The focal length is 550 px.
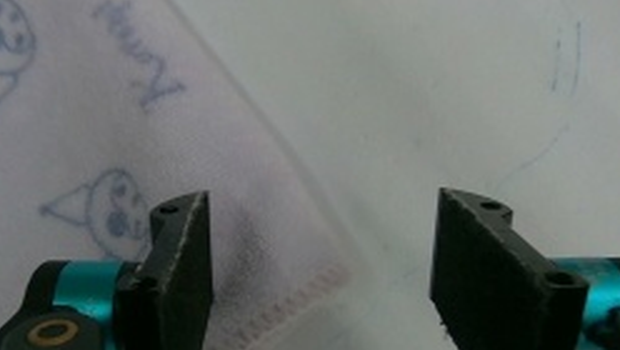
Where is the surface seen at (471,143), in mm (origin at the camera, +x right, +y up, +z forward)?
(40, 8, 142)

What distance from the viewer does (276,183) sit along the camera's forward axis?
132mm

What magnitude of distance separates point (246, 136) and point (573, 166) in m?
0.084

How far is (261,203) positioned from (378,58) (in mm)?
48

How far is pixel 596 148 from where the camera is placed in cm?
14.7

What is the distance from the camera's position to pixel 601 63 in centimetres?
15.1

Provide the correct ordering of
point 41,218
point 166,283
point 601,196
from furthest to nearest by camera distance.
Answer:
point 601,196 → point 41,218 → point 166,283

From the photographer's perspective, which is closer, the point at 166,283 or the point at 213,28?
the point at 166,283

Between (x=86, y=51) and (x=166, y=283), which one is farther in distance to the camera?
(x=86, y=51)

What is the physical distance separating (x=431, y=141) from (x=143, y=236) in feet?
0.245

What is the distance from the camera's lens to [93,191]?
126 millimetres

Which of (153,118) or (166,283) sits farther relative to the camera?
(153,118)

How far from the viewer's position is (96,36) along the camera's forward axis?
13.2 cm

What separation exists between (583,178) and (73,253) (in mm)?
128

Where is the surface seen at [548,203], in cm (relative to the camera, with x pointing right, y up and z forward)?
(6.0, -0.8, 14.2)

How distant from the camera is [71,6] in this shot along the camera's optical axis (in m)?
0.133

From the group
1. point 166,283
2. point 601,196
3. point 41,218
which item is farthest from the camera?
point 601,196

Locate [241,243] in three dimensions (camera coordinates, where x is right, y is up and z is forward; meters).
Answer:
(-0.016, -0.016, 0.121)

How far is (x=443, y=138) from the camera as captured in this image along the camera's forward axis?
0.463ft

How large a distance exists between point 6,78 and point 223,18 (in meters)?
0.055

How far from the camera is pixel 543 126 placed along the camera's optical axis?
14.6cm

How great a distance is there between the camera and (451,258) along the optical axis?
9.7 cm
